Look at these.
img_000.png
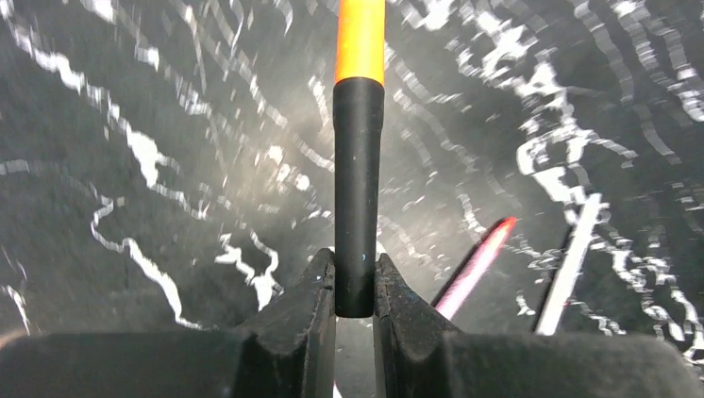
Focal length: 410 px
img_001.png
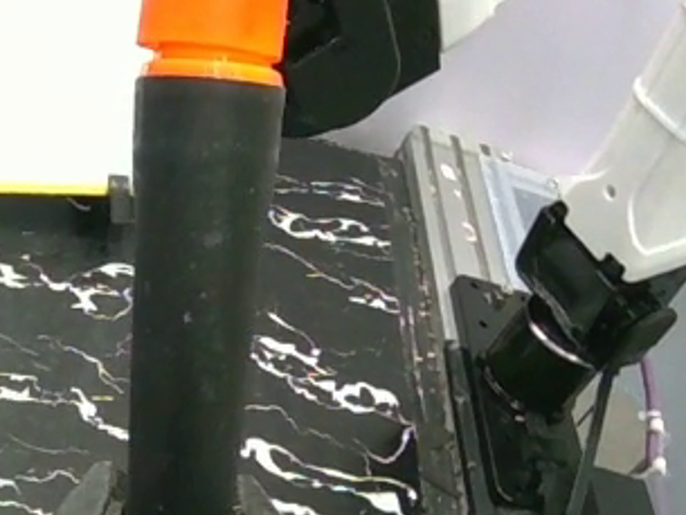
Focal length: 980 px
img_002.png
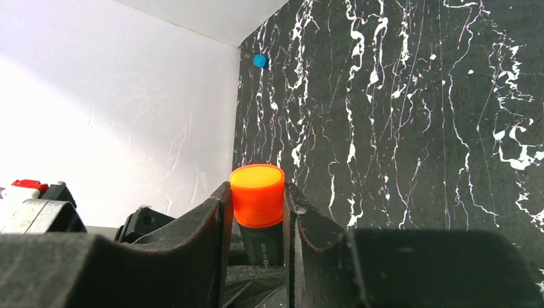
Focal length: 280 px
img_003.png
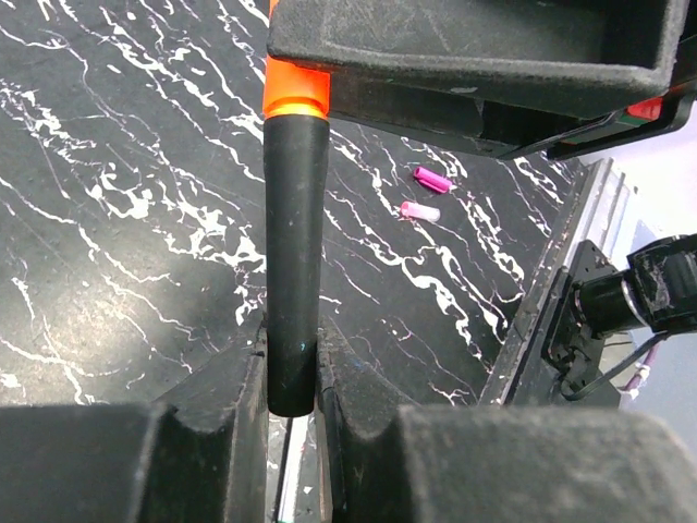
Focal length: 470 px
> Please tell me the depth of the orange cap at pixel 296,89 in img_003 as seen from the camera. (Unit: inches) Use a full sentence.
The picture puts the orange cap at pixel 296,89 in img_003 at a depth of 4.2 in.
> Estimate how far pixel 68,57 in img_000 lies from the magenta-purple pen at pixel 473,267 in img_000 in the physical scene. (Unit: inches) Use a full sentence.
Going straight from the magenta-purple pen at pixel 473,267 in img_000 to pixel 68,57 in img_000 covers 9.9 in.
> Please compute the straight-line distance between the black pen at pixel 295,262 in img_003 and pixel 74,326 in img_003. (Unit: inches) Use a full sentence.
As the crow flies, the black pen at pixel 295,262 in img_003 to pixel 74,326 in img_003 is 8.7 in.
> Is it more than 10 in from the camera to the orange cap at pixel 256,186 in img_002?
no
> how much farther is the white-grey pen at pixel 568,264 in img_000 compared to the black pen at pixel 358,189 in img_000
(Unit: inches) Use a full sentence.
The distance from the camera to the white-grey pen at pixel 568,264 in img_000 exceeds that to the black pen at pixel 358,189 in img_000 by 5.4 in.
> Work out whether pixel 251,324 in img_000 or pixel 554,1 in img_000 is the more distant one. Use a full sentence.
From the camera's viewpoint, the farther of pixel 251,324 in img_000 and pixel 554,1 in img_000 is pixel 554,1 in img_000.
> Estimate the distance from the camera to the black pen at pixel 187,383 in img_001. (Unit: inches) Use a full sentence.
The black pen at pixel 187,383 in img_001 has a depth from the camera of 4.3 in.
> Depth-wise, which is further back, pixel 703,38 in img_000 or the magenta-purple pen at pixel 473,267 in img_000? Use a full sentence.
Between pixel 703,38 in img_000 and the magenta-purple pen at pixel 473,267 in img_000, the more distant from the lens is pixel 703,38 in img_000.
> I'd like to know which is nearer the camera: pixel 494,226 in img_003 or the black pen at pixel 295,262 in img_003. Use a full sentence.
Weighing pixel 494,226 in img_003 against the black pen at pixel 295,262 in img_003 for camera distance, the nearer is the black pen at pixel 295,262 in img_003.
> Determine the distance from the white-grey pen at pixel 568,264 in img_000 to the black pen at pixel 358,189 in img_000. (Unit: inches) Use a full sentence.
Going straight from the white-grey pen at pixel 568,264 in img_000 to the black pen at pixel 358,189 in img_000 covers 8.0 in.
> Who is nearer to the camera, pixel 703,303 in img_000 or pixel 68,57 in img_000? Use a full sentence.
The nearer to the camera, of pixel 703,303 in img_000 and pixel 68,57 in img_000, is pixel 68,57 in img_000.
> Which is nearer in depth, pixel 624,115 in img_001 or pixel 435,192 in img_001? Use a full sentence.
Of pixel 435,192 in img_001 and pixel 624,115 in img_001, the one nearer the lens is pixel 624,115 in img_001.
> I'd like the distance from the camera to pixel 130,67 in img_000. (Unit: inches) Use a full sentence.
Pixel 130,67 in img_000 appears at a camera distance of 8.7 in.
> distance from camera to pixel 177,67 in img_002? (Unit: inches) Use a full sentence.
The camera depth at pixel 177,67 in img_002 is 27.5 in.
